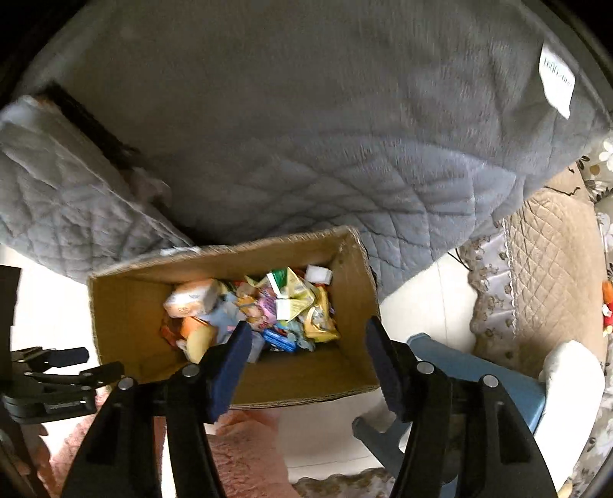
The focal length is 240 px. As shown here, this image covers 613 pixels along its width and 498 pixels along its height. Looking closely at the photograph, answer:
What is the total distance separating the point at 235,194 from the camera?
0.18m

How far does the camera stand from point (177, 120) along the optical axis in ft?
0.28

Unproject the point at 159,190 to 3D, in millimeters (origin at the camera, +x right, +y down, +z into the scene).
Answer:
(-108, -54, 138)

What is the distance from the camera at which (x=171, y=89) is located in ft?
0.22

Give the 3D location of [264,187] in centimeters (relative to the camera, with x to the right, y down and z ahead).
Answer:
(-3.5, -6.2, 17.6)

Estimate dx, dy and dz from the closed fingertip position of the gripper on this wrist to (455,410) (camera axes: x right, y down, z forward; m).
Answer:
(0.048, 0.012, -0.072)

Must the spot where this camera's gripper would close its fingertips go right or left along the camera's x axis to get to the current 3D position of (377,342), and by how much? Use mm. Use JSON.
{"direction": "right", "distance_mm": 29}

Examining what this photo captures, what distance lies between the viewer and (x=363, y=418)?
0.55 metres

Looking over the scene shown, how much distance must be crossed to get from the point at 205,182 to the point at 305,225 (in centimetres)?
14.6

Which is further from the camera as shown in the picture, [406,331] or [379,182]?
[406,331]

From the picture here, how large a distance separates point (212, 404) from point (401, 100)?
0.15 meters

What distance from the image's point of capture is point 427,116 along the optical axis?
9.8 cm

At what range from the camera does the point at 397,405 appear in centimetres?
6.9

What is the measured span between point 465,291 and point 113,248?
2.867 feet

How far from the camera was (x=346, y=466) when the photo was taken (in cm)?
52.6

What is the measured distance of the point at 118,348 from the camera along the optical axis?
0.877 ft

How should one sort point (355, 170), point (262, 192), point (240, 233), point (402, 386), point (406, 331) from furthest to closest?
point (406, 331)
point (240, 233)
point (262, 192)
point (355, 170)
point (402, 386)

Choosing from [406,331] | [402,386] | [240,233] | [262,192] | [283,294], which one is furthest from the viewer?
[406,331]

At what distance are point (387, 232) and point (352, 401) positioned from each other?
508 millimetres

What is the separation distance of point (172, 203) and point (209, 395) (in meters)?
0.16

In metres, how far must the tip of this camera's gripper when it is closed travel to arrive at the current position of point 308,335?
0.35

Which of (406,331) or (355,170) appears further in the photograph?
(406,331)

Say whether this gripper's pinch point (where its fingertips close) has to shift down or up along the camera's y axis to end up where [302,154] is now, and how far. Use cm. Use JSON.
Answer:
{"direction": "up", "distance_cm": 10.7}

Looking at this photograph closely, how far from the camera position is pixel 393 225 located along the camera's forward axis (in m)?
0.26

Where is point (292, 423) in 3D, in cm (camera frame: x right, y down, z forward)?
(-4.8, 43.6, 54.7)

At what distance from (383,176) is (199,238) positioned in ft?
0.70

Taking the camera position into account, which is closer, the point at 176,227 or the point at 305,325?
the point at 176,227
